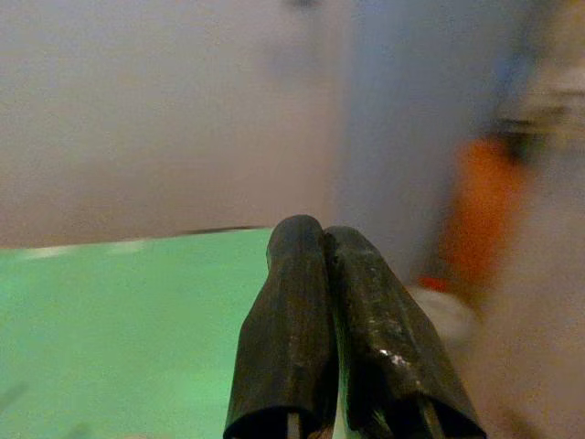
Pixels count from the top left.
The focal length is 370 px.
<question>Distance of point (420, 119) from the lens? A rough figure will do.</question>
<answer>0.86 m.</answer>
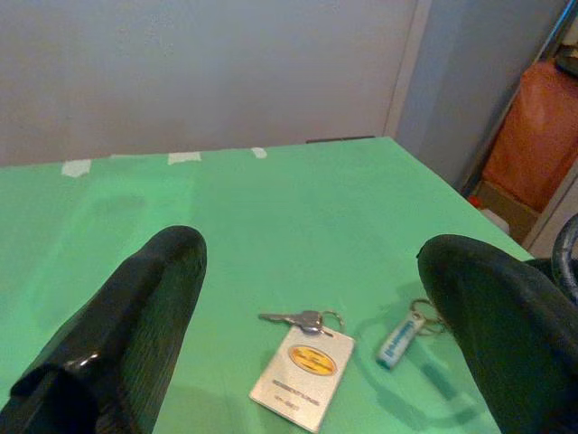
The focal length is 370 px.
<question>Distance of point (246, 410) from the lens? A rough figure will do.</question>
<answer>0.25 m.</answer>
